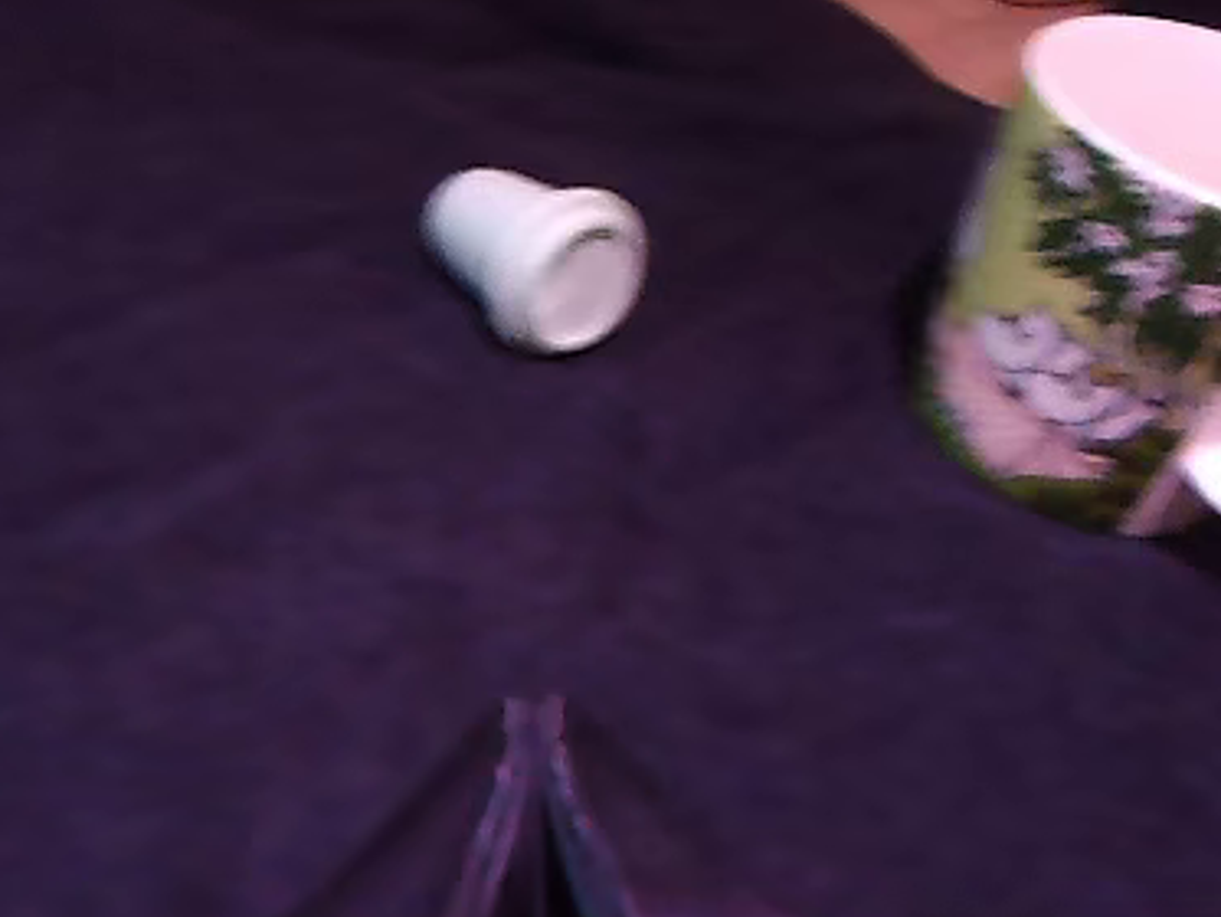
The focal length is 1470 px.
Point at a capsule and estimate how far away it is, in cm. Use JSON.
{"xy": [538, 257], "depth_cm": 30.0}
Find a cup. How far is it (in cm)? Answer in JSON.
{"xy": [1170, 283], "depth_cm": 26.7}
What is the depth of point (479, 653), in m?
0.249
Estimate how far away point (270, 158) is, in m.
0.354
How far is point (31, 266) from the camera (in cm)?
30.7
